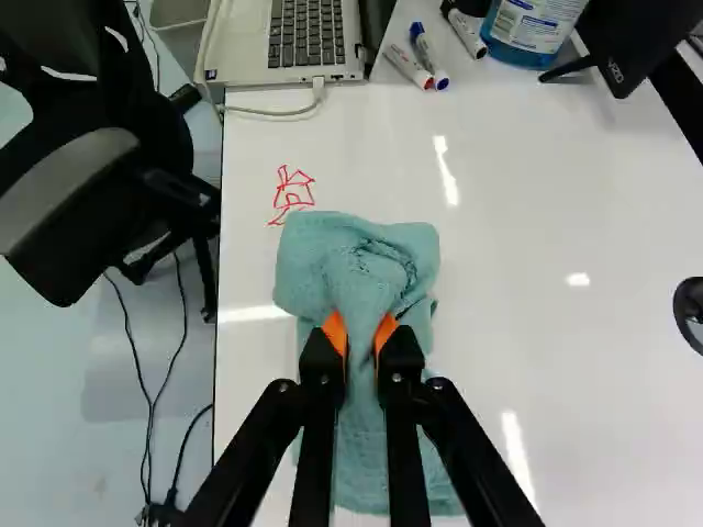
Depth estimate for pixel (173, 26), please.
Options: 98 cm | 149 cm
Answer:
98 cm
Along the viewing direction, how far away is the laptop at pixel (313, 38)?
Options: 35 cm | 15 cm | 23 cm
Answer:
35 cm
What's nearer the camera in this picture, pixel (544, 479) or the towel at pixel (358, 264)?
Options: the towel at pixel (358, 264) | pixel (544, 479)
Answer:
the towel at pixel (358, 264)
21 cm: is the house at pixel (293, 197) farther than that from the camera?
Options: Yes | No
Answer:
Yes
